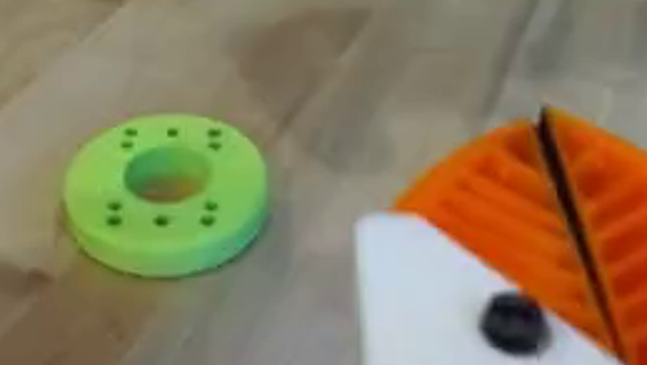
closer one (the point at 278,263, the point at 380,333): point at 380,333
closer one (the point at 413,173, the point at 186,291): point at 186,291
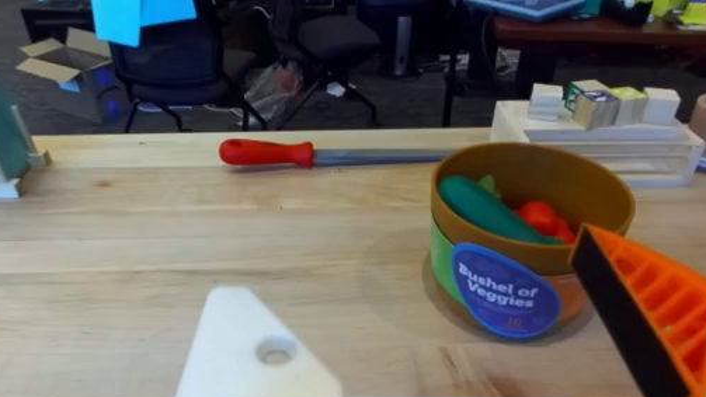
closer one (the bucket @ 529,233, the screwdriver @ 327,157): bucket
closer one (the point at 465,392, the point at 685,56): point at 465,392
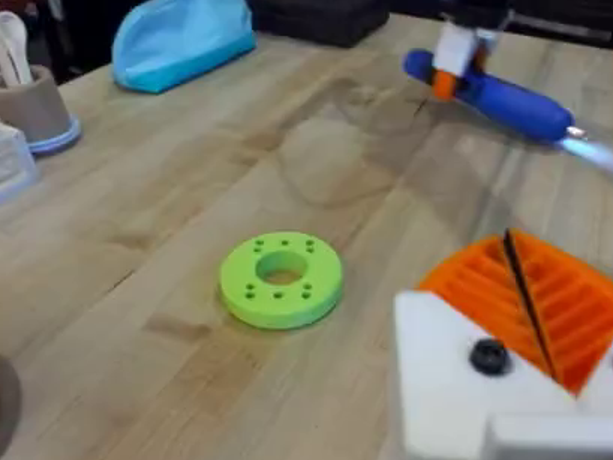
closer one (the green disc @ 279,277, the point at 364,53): green disc @ 279,277
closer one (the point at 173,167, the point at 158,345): point at 158,345
